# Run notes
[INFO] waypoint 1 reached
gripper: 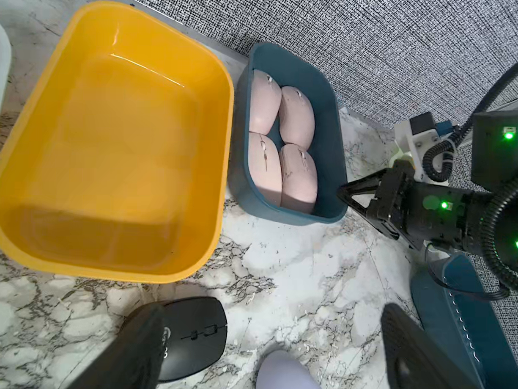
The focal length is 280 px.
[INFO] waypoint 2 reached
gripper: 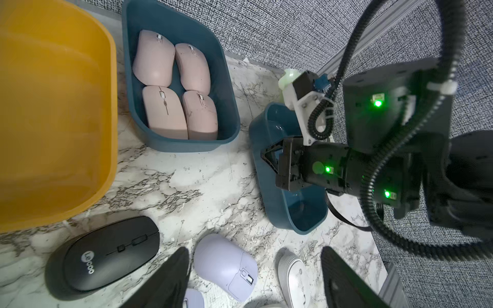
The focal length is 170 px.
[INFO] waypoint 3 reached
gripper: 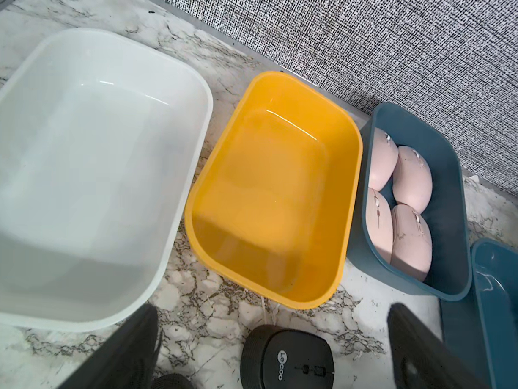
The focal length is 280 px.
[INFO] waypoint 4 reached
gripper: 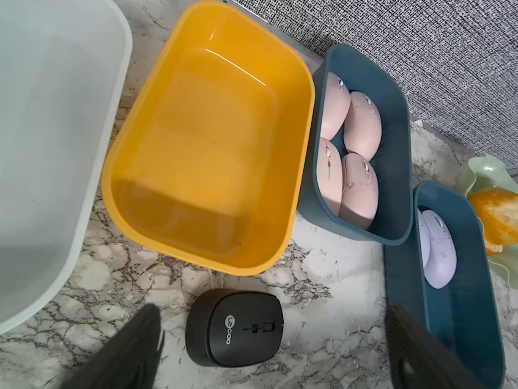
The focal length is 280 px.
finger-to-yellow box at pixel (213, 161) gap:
8.8 inches
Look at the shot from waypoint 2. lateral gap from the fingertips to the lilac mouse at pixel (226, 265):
left 1.3 inches
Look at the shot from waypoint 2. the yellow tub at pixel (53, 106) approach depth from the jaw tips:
5.9 inches
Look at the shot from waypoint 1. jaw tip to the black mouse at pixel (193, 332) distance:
7.4 inches
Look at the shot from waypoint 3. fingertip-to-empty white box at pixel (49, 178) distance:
10.7 inches
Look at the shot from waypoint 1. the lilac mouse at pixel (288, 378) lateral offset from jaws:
right 0.8 inches
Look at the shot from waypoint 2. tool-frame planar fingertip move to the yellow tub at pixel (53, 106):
left 9.5 inches and up 1.8 inches
